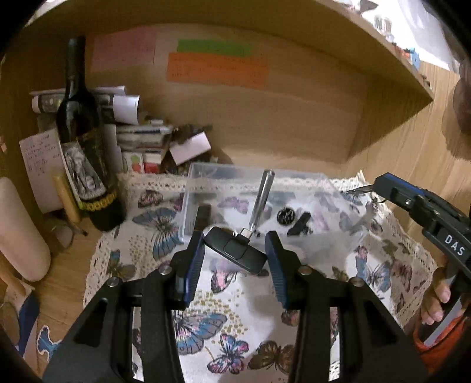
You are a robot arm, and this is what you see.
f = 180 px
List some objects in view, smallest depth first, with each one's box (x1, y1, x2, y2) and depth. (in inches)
- silver metal tube: [249, 169, 275, 233], 9.2 in
- green sticky note: [177, 39, 250, 57], 10.6 in
- orange sticky note: [167, 52, 269, 90], 12.3 in
- pink sticky note: [170, 132, 211, 166], 12.4 in
- clear plastic box: [179, 163, 366, 272], 14.1 in

